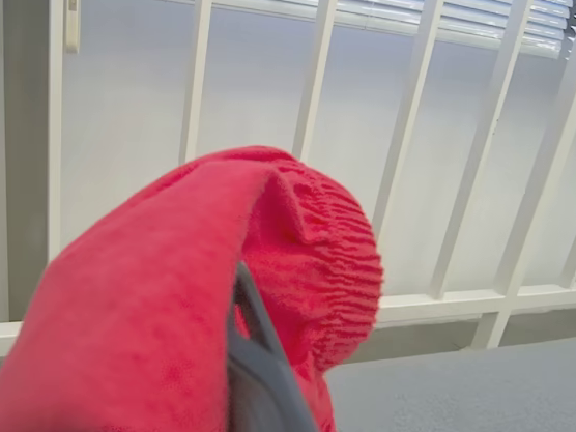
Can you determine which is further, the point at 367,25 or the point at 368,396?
the point at 367,25

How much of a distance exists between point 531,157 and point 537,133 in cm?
5.4

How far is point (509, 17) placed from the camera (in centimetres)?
96.5

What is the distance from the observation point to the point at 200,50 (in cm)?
71.2

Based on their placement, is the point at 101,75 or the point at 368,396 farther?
the point at 101,75

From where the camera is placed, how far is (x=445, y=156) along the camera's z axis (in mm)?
1094

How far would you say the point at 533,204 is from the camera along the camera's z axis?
1.152m

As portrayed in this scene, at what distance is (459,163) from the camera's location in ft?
3.665

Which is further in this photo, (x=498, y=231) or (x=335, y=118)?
(x=498, y=231)

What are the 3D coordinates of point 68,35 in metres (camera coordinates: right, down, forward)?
(-0.292, -0.244, 0.645)

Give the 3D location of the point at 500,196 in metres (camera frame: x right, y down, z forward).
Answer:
(0.450, -0.041, 1.192)

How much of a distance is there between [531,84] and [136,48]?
30.55 inches

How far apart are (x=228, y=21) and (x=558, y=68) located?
2.230 ft

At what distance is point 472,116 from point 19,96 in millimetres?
853

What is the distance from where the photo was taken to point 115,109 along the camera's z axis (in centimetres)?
87.9

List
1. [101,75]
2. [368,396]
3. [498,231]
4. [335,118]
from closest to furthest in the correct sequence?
[368,396] < [101,75] < [335,118] < [498,231]

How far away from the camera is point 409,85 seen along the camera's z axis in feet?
3.017

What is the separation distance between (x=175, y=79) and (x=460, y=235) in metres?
0.637

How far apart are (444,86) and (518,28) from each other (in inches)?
5.73

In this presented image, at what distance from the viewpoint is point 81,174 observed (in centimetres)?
88.6

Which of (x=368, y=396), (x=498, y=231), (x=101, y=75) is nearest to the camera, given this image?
(x=368, y=396)

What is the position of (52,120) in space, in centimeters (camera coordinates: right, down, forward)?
(-31.7, -13.0, 64.4)

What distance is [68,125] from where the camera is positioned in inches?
32.78
